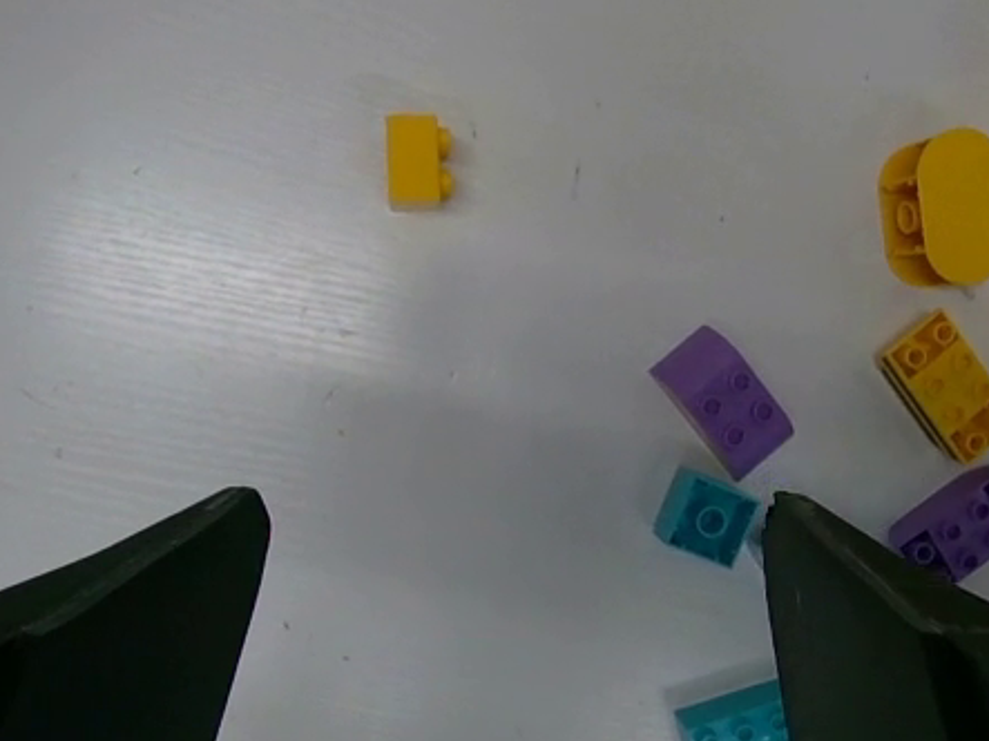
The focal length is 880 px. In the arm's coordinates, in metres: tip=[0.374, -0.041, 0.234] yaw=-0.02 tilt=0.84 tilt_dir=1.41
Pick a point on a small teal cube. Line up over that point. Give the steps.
Small teal cube: pixel (706, 516)
Spot straight below the gripper: (440, 428)
Offset right in the image ≈ 0.110 m
Offset up in the image ≈ -0.036 m
Image right, in the arm's axes = (cos(yaw), sin(yaw)) = (cos(-0.02), sin(-0.02)) = (1.000, -0.020)
Image up, in the arm's axes = (-sin(yaw), cos(yaw)) = (0.020, 1.000)
Move = offset right × image right + offset up × image up = 0.110 × (1.000, -0.020) + (-0.036) × (0.020, 1.000) = (0.109, -0.038) m
Goal = tip + move = (0.374, -0.041) + (0.109, -0.038) = (0.483, -0.079) m
Length of the move = √(0.109² + (-0.038)²) = 0.115 m
Lined up before the move (within 0.02 m)? 0.115 ≥ 0.02, so no
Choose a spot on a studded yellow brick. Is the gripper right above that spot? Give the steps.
Studded yellow brick: pixel (420, 143)
Spot straight below the gripper: (440, 428)
Offset right in the image ≈ -0.009 m
Offset up in the image ≈ 0.108 m
Image right, in the arm's axes = (cos(yaw), sin(yaw)) = (cos(-0.02), sin(-0.02)) = (1.000, -0.020)
Image up, in the arm's axes = (-sin(yaw), cos(yaw)) = (0.020, 1.000)
Move = offset right × image right + offset up × image up = -0.009 × (1.000, -0.020) + 0.108 × (0.020, 1.000) = (-0.007, 0.108) m
Goal = tip + move = (0.374, -0.041) + (-0.007, 0.108) = (0.367, 0.067) m
Length of the move = √((-0.007)² + 0.108²) = 0.108 m
Lined up (within 0.02 m)? 0.108 ≥ 0.02, so no
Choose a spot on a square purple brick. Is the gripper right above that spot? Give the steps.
Square purple brick: pixel (702, 373)
Spot straight below the gripper: (440, 428)
Offset right in the image ≈ 0.107 m
Offset up in the image ≈ 0.023 m
Image right, in the arm's axes = (cos(yaw), sin(yaw)) = (cos(-0.02), sin(-0.02)) = (1.000, -0.020)
Image up, in the arm's axes = (-sin(yaw), cos(yaw)) = (0.020, 1.000)
Move = offset right × image right + offset up × image up = 0.107 × (1.000, -0.020) + 0.023 × (0.020, 1.000) = (0.107, 0.021) m
Goal = tip + move = (0.374, -0.041) + (0.107, 0.021) = (0.481, -0.020) m
Length of the move = √(0.107² + 0.021²) = 0.109 m
Lined up (within 0.02 m)? 0.109 ≥ 0.02, so no
